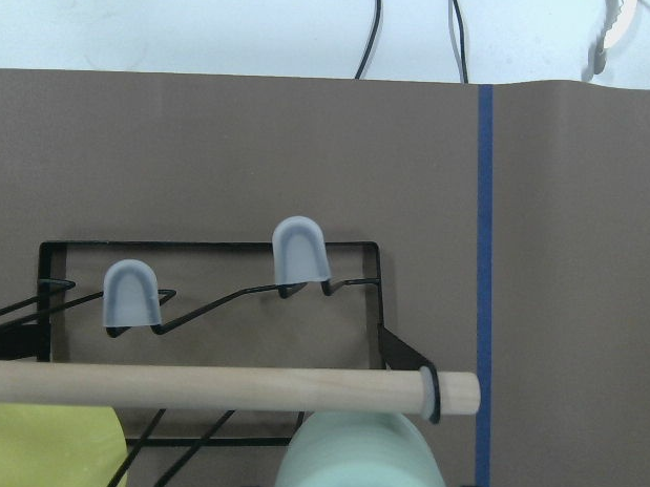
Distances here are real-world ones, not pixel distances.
Please estimate how far the point at (626, 463) lies from the point at (367, 262). Answer: 22.5 cm
Quick one: depth of the point at (356, 255)? Answer: 34.4 cm
I want to know how far the point at (468, 104) is from the camera. Answer: 35.2 cm
How far into the scene is the point at (367, 262), counting from the camera? Answer: 34.4 cm
